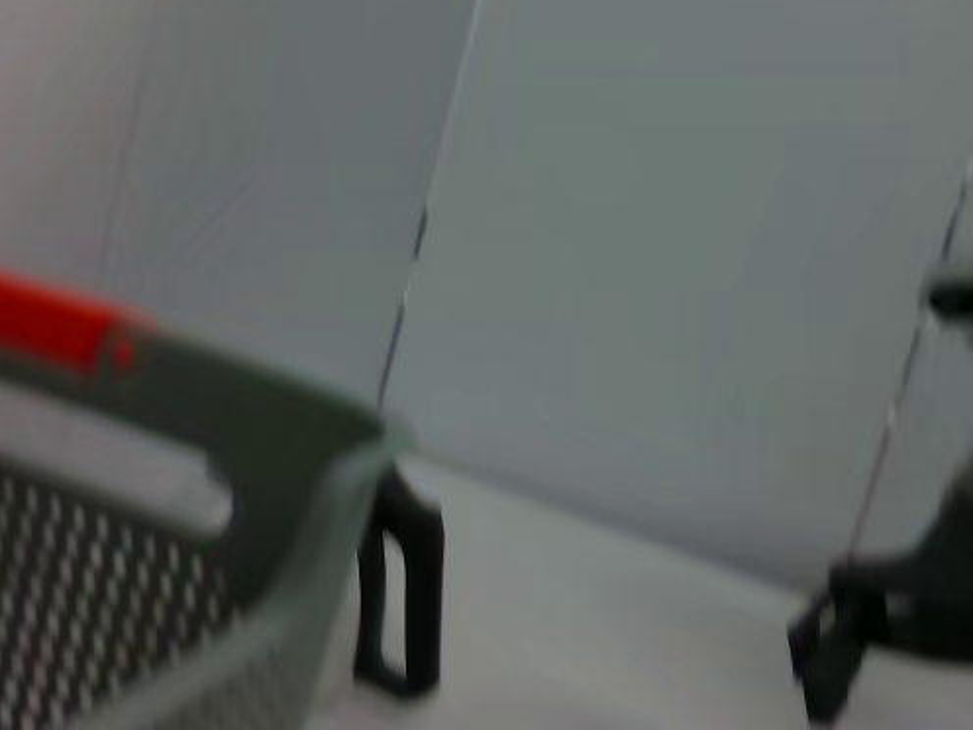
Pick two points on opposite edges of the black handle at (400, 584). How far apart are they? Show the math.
Real size ≈ 3.9 cm
Endpoints: (362, 583), (443, 586)
Size in the image = √((443 - 362)² + (586 - 583)²) = 81 px
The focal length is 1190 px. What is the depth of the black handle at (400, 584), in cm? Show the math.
Distance = focal length · real size / size in the image = 1190 · 3.9 / 81 = 57.3 cm
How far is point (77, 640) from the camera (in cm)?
41.7
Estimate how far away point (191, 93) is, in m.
0.63
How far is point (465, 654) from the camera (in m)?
0.65
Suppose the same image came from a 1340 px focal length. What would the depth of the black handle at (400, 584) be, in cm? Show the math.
Distance = focal length · real size / size in the image = 1340 · 3.9 / 81 = 64.5 cm
